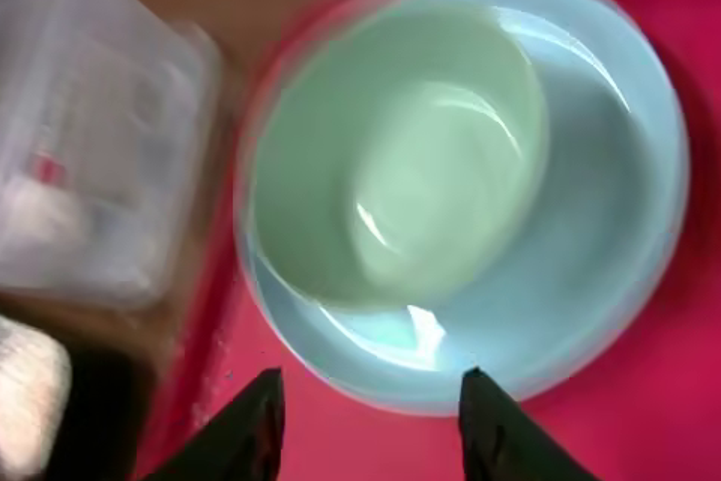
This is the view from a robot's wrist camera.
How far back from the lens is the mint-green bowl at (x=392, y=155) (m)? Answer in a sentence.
The distance between the lens and the mint-green bowl at (x=392, y=155) is 0.225m.
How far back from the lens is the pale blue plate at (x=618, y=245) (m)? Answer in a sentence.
The distance between the lens and the pale blue plate at (x=618, y=245) is 0.160m.
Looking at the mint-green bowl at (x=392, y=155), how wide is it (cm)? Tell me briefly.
Edge to edge, the mint-green bowl at (x=392, y=155) spans 12.5cm.
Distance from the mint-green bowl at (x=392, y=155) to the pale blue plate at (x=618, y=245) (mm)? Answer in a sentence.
The 3D distance between the pale blue plate at (x=618, y=245) and the mint-green bowl at (x=392, y=155) comes to 103mm.
